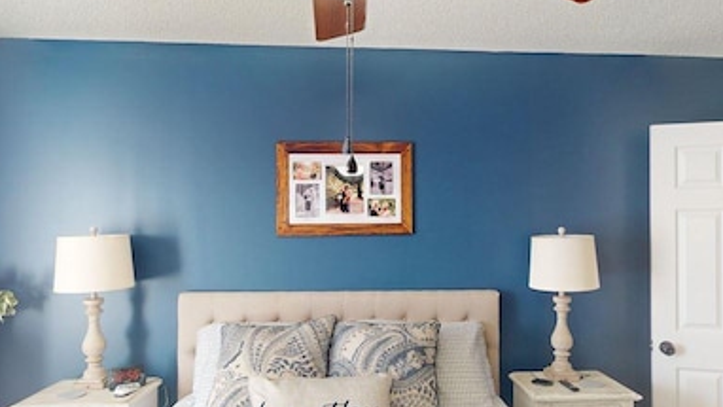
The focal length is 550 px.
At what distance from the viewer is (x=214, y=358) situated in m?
2.43

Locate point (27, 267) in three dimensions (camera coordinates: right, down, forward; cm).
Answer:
(-162, 32, 276)

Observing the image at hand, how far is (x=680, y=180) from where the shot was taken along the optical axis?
2614 mm

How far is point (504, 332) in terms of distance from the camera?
2771mm

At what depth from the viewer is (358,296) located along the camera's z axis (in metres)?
2.72

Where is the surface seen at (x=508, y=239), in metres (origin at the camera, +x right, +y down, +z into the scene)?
(0.76, 0.19, 2.79)

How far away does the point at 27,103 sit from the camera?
9.16 feet

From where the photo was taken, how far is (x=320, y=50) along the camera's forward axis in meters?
2.82

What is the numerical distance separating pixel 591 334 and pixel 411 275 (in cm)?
99

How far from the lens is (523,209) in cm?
280

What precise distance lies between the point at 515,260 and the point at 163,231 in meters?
1.79

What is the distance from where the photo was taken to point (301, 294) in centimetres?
274

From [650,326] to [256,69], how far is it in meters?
2.42

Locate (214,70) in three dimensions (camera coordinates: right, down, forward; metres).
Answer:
(-0.73, -0.66, 2.81)

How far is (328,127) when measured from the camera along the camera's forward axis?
2810 millimetres

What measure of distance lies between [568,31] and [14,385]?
3.17m

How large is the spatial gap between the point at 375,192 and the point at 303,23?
0.87 meters

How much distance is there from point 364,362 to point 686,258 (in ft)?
5.48
